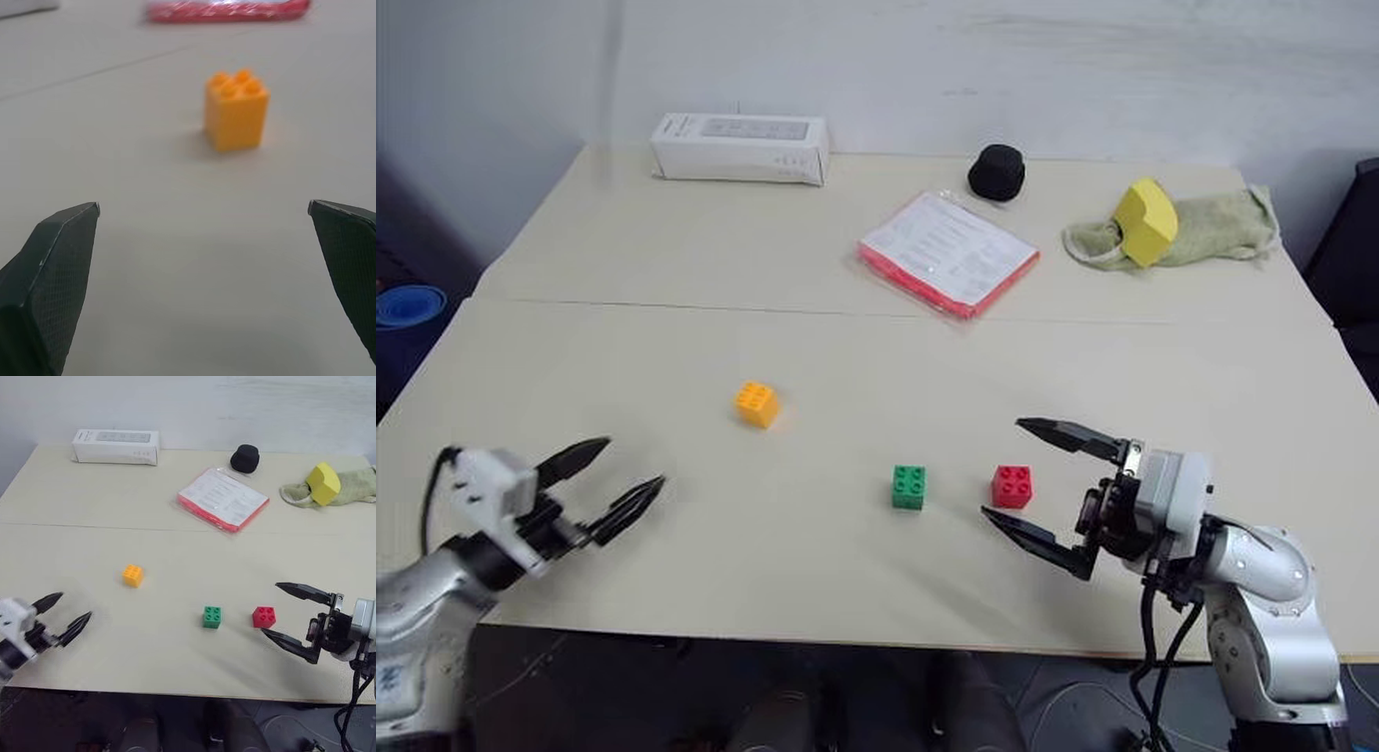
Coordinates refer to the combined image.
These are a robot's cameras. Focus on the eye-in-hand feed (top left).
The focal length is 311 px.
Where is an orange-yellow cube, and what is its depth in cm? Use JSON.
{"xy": [235, 109], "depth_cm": 17.2}
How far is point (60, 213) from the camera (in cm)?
8.5
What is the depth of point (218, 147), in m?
0.184
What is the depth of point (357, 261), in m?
0.075
